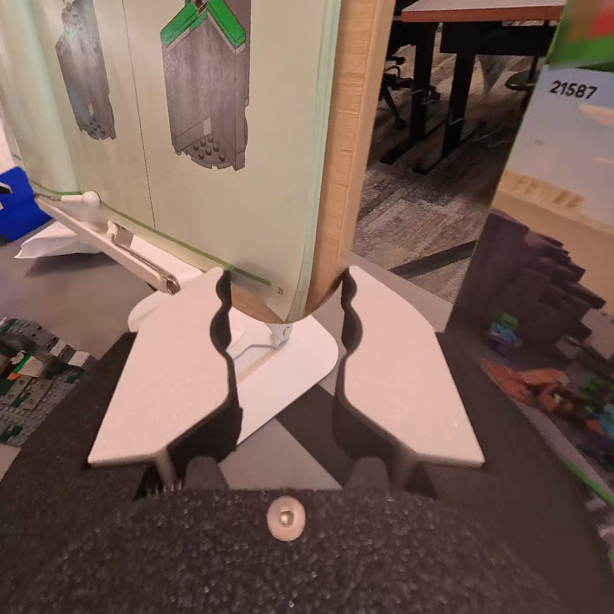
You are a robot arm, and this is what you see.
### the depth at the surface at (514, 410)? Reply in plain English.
Looking through the camera, the surface at (514, 410) is about 7.5 cm away.

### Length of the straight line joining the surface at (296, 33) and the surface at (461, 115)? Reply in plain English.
Straight-line distance, the surface at (296, 33) to the surface at (461, 115): 190.0 cm.

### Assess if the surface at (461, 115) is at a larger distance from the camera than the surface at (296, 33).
Yes.

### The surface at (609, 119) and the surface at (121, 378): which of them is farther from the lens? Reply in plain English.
Between the surface at (121, 378) and the surface at (609, 119), the one that lies farther from the camera is the surface at (609, 119).

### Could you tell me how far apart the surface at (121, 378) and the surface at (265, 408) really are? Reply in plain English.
The segment joining the surface at (121, 378) and the surface at (265, 408) has a length of 22.2 cm.

